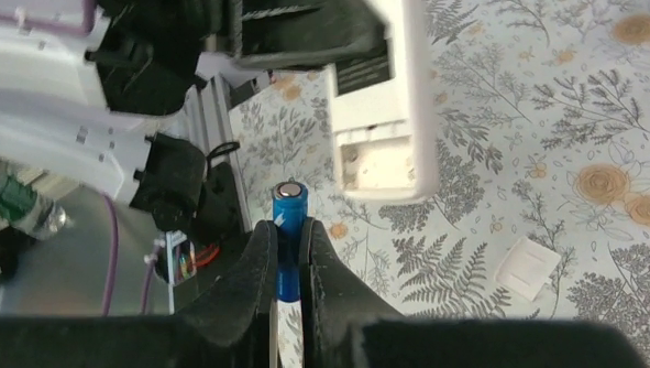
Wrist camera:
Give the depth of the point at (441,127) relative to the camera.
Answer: 532 millimetres
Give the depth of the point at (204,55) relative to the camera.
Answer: 764 millimetres
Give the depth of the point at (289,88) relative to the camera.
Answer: 688 millimetres
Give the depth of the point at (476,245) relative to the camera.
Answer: 446 millimetres
